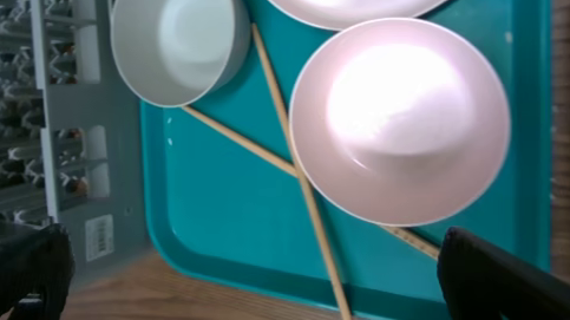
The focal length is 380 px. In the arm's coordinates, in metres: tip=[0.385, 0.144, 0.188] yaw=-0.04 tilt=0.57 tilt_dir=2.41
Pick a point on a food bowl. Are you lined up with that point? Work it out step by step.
Food bowl: at (400, 121)
Where the gripper would land: (376, 139)
Error right in the image ≈ 0.014 m
Error up in the image ≈ 0.014 m
Image right, in the arm's axes = (cos(yaw), sin(yaw)) = (cos(-0.04), sin(-0.04)) = (0.999, -0.040)
Image up, in the arm's axes = (-sin(yaw), cos(yaw)) = (0.040, 0.999)
Move = error right · image right + error up · image up = 0.014 · (0.999, -0.040) + 0.014 · (0.040, 0.999) = (0.015, 0.013) m
Goal = tip + move = (0.385, 0.144) + (0.015, 0.013) = (0.400, 0.157) m
Distance to move = √(0.015² + 0.013²) = 0.01985 m
Lined up (within 0.02 m)? 0.01985 < 0.02, so yes
